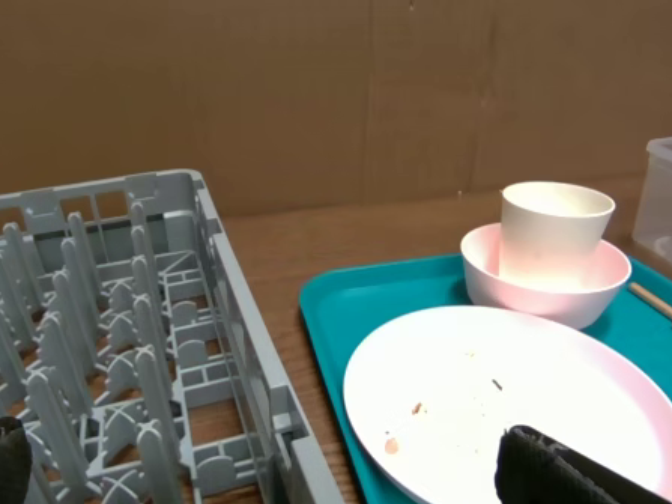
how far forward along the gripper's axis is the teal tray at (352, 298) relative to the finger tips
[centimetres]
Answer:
30.8 centimetres
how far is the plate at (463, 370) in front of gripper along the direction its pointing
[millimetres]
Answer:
200 millimetres
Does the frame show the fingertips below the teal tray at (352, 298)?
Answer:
yes
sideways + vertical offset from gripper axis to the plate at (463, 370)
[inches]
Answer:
5.4 inches to the right; 5.3 inches down
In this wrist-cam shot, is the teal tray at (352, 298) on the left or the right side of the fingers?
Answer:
right
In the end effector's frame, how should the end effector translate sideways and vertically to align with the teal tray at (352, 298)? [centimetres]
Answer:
7.6 centimetres to the right; 13.9 centimetres down
